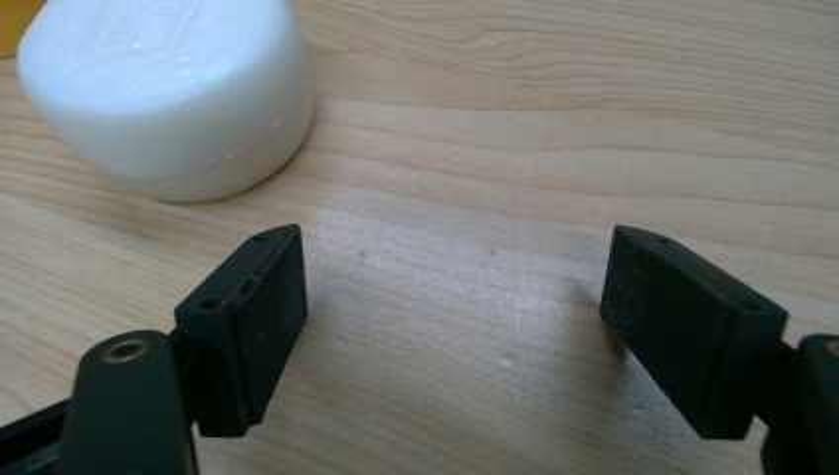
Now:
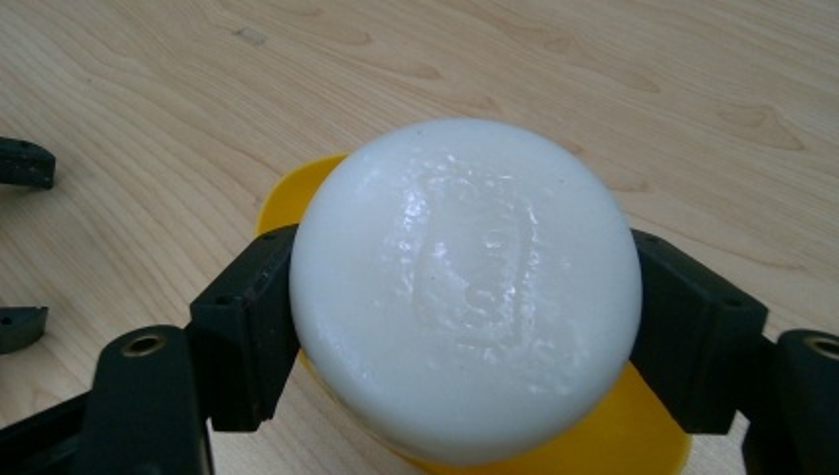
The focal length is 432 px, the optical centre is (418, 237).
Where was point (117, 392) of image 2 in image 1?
on the gripper
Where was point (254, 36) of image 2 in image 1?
out of view
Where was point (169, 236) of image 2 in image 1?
out of view
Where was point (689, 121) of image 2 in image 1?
out of view
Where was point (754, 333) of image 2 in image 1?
on the gripper
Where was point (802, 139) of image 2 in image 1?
out of view
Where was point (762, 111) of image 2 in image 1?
out of view
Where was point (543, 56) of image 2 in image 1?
out of view
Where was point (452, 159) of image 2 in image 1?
out of view
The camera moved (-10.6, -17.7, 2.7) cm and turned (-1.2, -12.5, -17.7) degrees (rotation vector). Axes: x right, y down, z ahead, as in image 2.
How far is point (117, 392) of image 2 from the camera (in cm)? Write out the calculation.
In image 1: it moves with the camera, so can't triangulate
Estimated depth ≈ 5.5 cm
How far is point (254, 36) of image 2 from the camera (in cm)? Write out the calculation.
In image 1: out of view, so can't triangulate
Estimated depth ≈ 25.0 cm
